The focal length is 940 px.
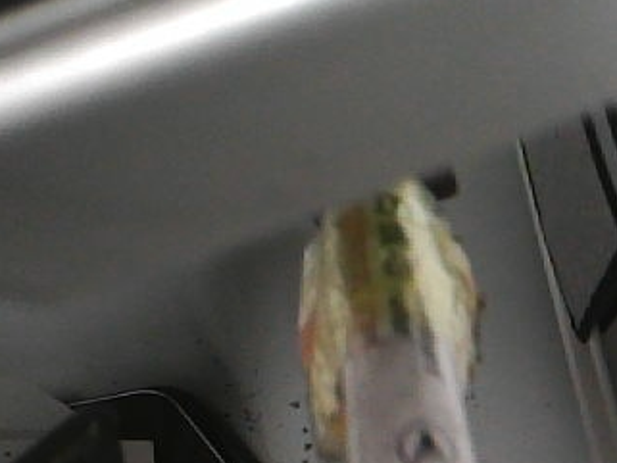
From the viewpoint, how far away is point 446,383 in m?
0.114

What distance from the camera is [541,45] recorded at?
0.146 ft

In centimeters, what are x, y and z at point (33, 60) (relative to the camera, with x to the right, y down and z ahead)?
(-1.0, -0.7, 3.8)

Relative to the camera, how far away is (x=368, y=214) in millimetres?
138

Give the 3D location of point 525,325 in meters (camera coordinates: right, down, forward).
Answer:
(0.261, 0.114, 1.113)

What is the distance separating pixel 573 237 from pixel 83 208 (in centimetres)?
57.1

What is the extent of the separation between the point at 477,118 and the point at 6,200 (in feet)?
0.076

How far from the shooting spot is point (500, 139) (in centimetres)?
5.3

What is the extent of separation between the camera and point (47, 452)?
0.103m

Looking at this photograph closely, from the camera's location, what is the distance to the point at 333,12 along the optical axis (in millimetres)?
38

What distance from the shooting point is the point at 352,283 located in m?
0.130

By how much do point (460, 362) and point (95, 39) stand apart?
9.2 centimetres

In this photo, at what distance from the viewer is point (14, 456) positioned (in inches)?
27.67

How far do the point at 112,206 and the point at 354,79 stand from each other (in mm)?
14

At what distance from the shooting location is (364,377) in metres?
0.117

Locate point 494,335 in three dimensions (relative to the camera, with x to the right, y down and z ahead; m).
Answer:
(0.223, 0.125, 1.113)
